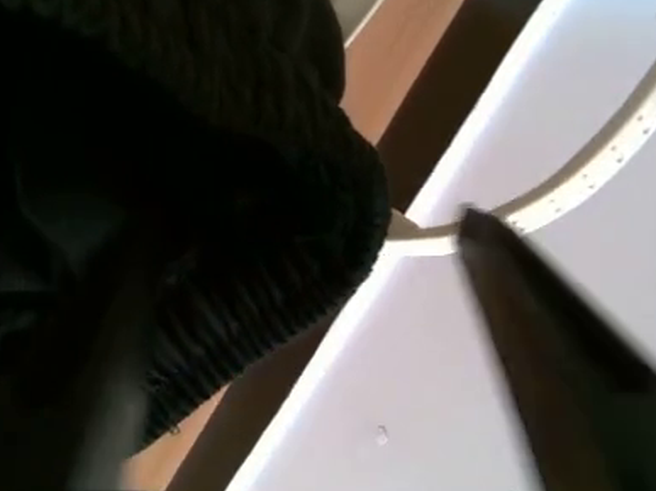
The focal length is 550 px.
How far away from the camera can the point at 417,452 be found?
47.7 cm

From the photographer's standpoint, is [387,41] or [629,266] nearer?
[629,266]

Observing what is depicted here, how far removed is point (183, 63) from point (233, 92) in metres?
0.010

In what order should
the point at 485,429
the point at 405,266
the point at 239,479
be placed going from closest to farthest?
1. the point at 485,429
2. the point at 405,266
3. the point at 239,479

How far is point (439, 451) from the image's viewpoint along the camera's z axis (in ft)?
1.512

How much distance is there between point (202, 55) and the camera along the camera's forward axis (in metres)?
0.092

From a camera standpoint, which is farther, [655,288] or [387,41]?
[387,41]

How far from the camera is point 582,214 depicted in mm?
437

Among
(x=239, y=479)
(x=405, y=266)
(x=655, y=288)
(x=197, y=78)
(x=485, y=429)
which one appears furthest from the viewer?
(x=239, y=479)

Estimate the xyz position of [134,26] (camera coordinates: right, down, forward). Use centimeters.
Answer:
(-3.0, -3.4, 8.3)

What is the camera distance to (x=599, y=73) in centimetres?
46.2

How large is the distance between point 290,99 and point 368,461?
1.526 feet

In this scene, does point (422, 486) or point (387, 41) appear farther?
point (387, 41)

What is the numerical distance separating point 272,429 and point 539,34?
47.5 cm

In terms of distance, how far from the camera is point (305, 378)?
0.595 metres

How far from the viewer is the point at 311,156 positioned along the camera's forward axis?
0.112 metres

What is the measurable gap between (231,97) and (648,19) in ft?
1.509

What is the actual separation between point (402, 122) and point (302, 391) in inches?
12.14

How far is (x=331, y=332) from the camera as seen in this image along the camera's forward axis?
1.927ft

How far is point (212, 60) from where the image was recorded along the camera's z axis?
9.3 centimetres

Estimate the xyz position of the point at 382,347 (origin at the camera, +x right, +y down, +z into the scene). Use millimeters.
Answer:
(51, 99, 538)

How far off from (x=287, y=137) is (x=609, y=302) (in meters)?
0.366

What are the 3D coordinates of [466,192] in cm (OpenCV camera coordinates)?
(12.6, -4.9, 52.2)
